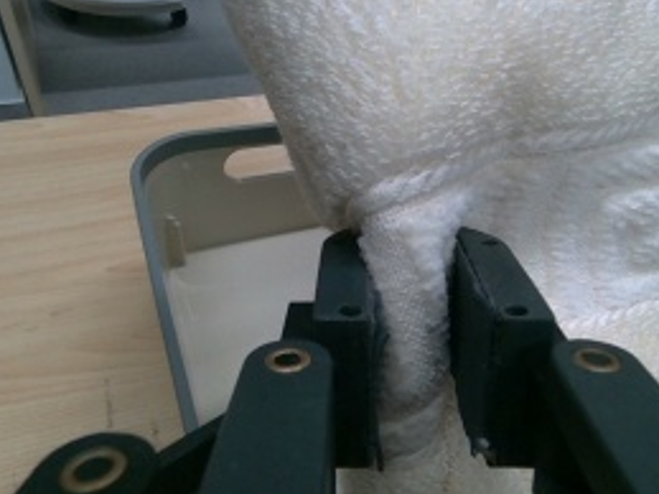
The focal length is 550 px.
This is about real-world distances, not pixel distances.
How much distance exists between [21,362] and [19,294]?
50 mm

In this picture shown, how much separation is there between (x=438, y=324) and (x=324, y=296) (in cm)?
2.3

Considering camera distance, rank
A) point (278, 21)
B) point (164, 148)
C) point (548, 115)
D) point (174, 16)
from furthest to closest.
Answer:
point (174, 16) > point (164, 148) > point (548, 115) > point (278, 21)

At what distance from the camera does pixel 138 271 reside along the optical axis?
36.1cm

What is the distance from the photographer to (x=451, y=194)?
0.103 metres

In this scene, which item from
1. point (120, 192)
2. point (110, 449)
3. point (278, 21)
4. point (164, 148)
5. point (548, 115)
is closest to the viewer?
point (110, 449)

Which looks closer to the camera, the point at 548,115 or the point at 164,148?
the point at 548,115

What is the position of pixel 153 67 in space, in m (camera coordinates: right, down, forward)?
(-0.509, -0.523, 1.624)

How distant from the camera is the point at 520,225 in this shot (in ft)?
0.387

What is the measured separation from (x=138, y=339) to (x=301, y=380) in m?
0.282

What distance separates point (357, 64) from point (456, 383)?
2.20 inches

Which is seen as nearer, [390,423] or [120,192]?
[390,423]

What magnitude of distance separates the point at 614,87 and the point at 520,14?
1.09 inches

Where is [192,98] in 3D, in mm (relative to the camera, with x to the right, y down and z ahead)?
(-377, -410, 1535)

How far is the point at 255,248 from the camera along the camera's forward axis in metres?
0.378

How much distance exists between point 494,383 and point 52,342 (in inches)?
11.93

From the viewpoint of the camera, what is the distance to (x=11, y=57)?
1.261m

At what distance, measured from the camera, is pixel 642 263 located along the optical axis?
0.404 feet

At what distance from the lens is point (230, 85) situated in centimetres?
160.7

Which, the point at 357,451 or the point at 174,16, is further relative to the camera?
the point at 174,16

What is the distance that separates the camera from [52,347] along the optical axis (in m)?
0.316

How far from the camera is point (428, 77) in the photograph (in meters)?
0.096

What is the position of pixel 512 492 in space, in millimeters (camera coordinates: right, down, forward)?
(30, 40, 89)
